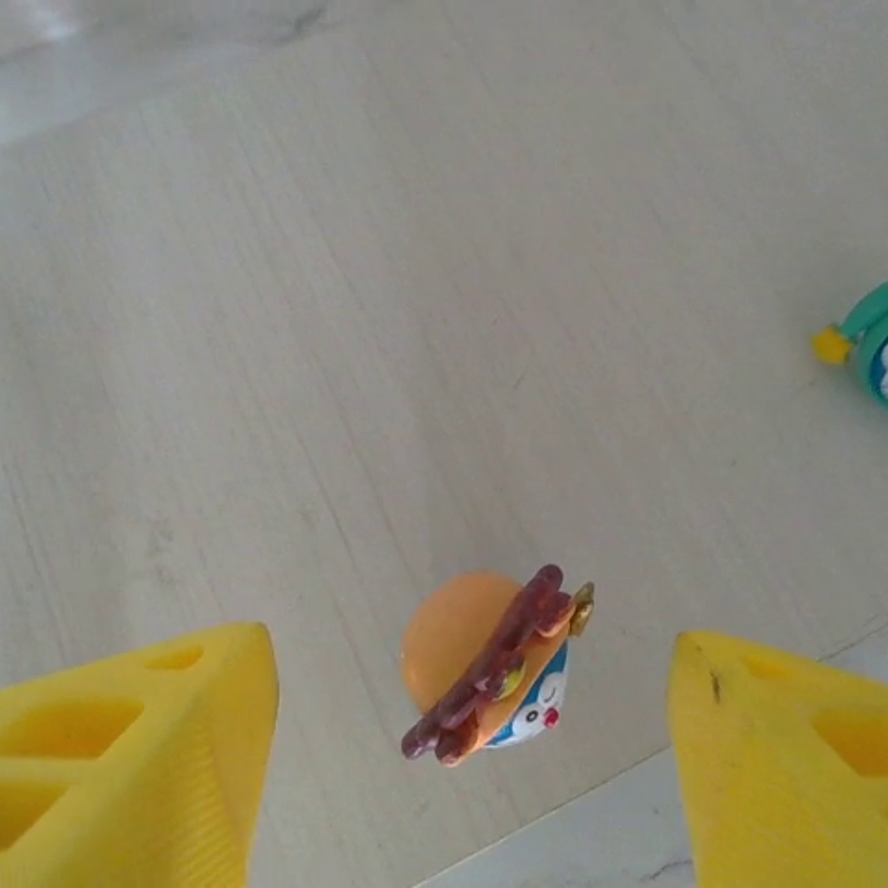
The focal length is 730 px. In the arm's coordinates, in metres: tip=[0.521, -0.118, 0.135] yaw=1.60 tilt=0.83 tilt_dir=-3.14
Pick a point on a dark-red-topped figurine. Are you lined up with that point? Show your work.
Dark-red-topped figurine: pixel (498, 666)
Where the gripper would land if it went straight down: (472, 667)
Offset right in the image ≈ 0.004 m
Offset up in the image ≈ 0.000 m
Image right, in the arm's axes = (cos(yaw), sin(yaw)) = (cos(1.60), sin(1.60)) = (-0.029, 1.000)
Image up, in the arm's axes = (-sin(yaw), cos(yaw)) = (-1.000, -0.029)
Move = offset right × image right + offset up × image up = 0.004 × (-0.029, 1.000) + 0.000 × (-1.000, -0.029) = (0.000, 0.004) m
New position = tip + move = (0.521, -0.118) + (0.000, 0.004) = (0.521, -0.114) m
Distance to move = √(0.000² + 0.004²) = 0.004 m
Lined up (within 0.02 m)? 0.004 < 0.02, so yes
